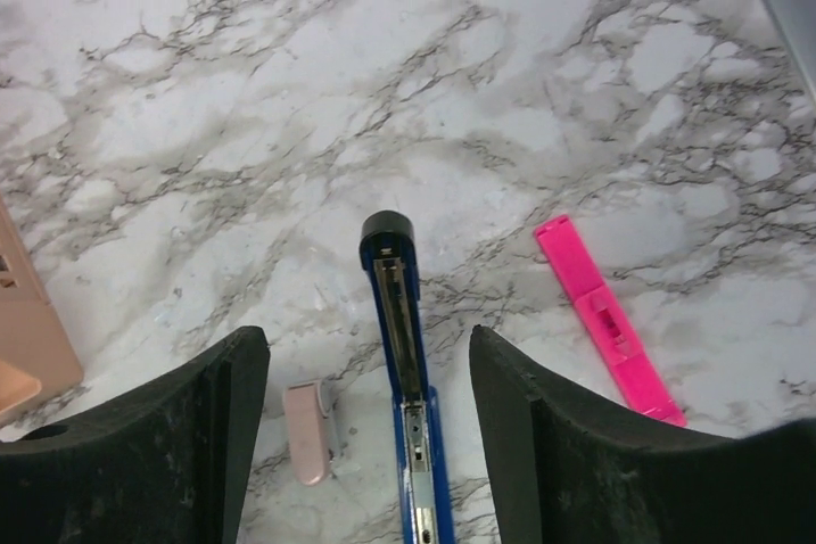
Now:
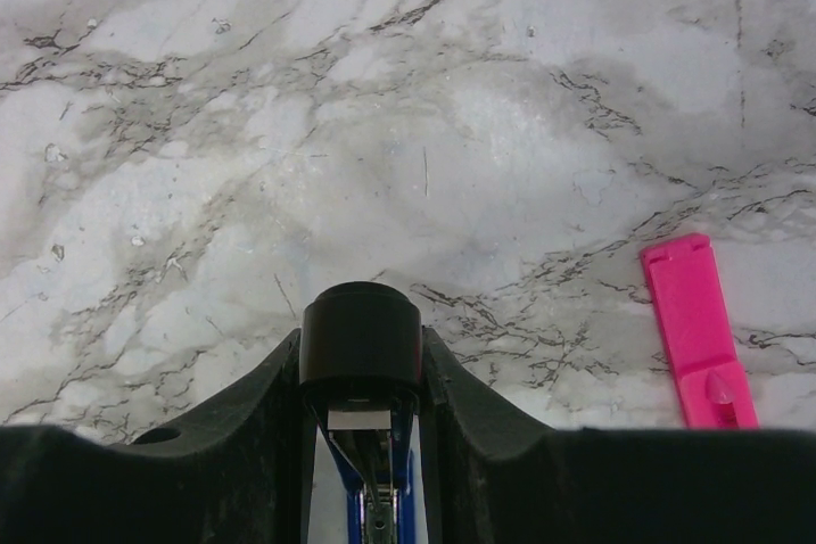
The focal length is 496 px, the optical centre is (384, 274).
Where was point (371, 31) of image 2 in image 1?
[355, 136]
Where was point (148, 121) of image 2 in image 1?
[233, 204]
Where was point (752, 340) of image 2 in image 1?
[615, 275]
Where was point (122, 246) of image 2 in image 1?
[218, 282]
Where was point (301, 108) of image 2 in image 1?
[321, 183]
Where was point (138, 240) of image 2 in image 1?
[228, 277]
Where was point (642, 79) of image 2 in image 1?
[508, 137]
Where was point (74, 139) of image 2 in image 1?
[189, 221]
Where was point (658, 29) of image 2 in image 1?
[509, 111]
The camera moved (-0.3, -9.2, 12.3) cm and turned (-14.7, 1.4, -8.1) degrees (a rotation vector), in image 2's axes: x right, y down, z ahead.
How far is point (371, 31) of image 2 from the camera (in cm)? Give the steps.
Match in image 1: (355, 136)
Lens distortion: small
Without the rotation = (355, 136) rotated by (14.7, -1.4, 8.1) degrees = (371, -19)
Shift in y = -19 - 31 = -50 px
Pixels from centre = -19 - 274 = -293 px
Depth = (focal length * move down - pixels from centre * move ahead) / shift = (496 * (-9.2) - (-293) * 12.3) / (-50) = (-4563.2 - (-3603.9)) / (-50) = -959.3 / (-50) = 19.2 cm
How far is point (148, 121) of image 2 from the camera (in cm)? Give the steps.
Match in image 1: (233, 204)
Lens distortion: small
Without the rotation = (233, 204) rotated by (14.7, -1.4, 8.1) degrees = (229, 41)
Shift in x = 229 - 148 = 81 px
Pixels from centre = 229 - 384 = -155 px
Depth = (focal length * move right - pixels from centre * move ahead) / shift = (496 * (-0.3) - (-155) * 12.3) / 81 = (-148.8 - (-1906.5)) / 81 = 1757.7 / 81 = 21.7 cm
